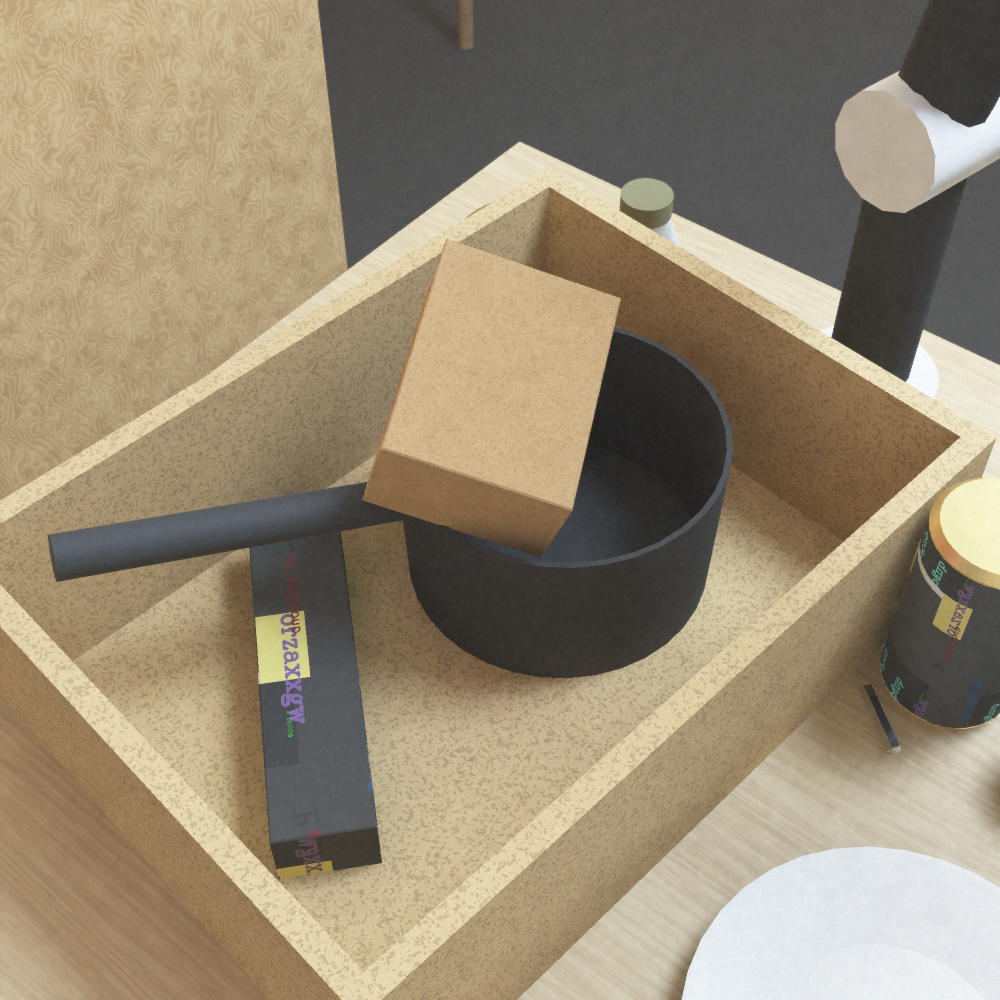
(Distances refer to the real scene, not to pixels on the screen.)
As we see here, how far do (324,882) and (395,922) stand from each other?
0.04 meters

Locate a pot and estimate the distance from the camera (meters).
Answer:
[499,596], 0.685 meters

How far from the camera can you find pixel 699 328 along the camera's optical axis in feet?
2.56

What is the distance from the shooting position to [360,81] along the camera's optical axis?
2401mm

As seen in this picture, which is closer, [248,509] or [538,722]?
[248,509]

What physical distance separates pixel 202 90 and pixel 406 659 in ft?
1.75

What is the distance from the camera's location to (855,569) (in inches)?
24.83

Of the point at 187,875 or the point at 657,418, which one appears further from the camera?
the point at 657,418

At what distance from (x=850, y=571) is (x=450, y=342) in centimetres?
20.8

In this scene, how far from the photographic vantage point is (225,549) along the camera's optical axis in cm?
66.1

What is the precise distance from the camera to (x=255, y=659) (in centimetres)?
73.9

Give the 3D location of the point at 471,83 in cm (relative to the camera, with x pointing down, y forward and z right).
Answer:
(-70.2, 239.5, -4.8)

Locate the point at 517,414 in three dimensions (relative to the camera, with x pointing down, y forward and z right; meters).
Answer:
(-0.039, 0.647, 0.008)

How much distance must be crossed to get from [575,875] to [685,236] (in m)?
0.52

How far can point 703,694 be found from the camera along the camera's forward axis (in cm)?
58.5

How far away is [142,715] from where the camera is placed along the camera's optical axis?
71.7 centimetres

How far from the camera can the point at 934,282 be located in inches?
30.23

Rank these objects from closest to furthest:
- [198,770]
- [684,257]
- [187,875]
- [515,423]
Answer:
[187,875]
[515,423]
[198,770]
[684,257]
